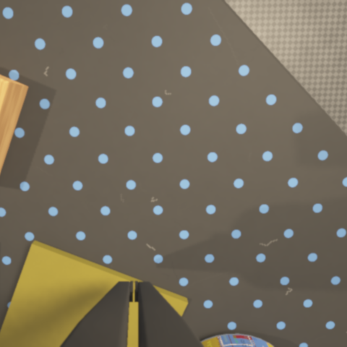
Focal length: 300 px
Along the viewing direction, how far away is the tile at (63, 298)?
18.9 centimetres, roughly.
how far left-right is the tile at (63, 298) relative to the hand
Best guess: 4.5 centimetres to the left.
